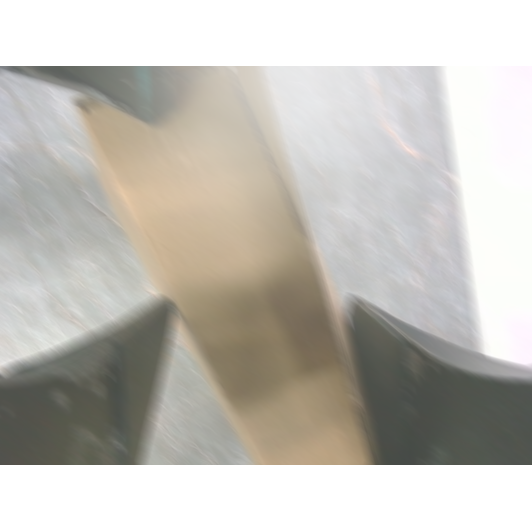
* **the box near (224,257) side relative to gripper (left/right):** left
